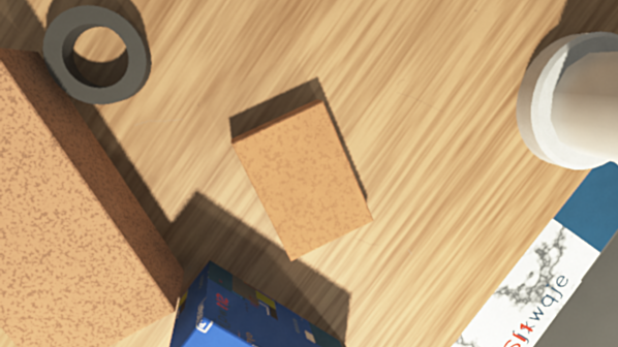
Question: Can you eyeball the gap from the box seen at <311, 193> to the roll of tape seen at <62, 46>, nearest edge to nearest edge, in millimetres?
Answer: 57 mm

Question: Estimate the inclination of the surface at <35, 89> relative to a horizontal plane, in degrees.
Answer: 90 degrees

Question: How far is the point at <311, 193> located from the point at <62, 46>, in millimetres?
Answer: 153 mm

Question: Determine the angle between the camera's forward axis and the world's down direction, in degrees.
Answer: 15 degrees

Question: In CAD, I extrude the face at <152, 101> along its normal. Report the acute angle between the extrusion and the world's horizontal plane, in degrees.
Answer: 90 degrees

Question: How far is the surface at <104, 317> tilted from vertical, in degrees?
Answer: 90 degrees

